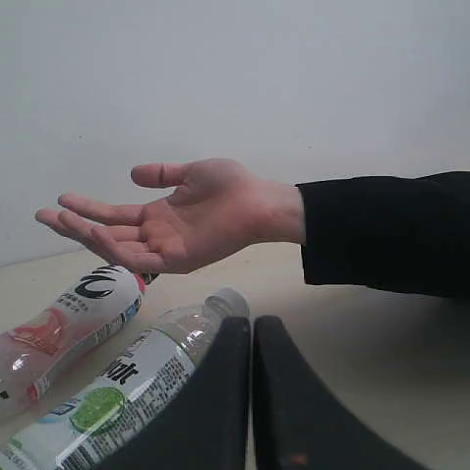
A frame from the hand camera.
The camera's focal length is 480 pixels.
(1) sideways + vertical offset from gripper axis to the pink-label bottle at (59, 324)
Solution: left by 17.4 cm, down by 17.8 cm
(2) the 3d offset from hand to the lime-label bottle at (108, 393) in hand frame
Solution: left by 9.8 cm, down by 16.2 cm, forward by 17.7 cm
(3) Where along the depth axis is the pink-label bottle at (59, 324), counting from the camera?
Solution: approx. 45.2 cm
